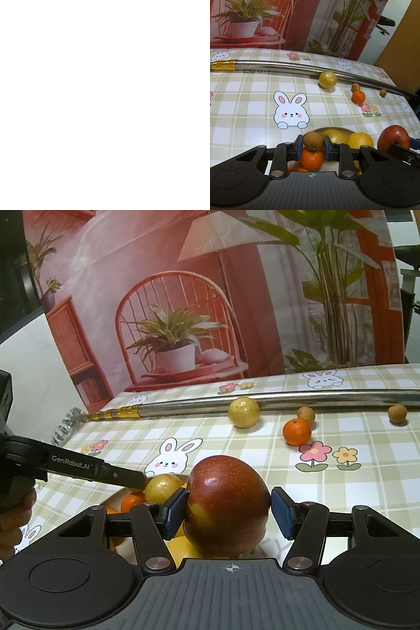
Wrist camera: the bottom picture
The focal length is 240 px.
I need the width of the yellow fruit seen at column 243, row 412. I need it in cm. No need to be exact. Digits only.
5
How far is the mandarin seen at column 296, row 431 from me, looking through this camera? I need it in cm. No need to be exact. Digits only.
30
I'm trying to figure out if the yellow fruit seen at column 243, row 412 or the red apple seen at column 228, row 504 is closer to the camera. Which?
red apple
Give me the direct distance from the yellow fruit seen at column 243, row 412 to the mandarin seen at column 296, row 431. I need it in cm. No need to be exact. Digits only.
9
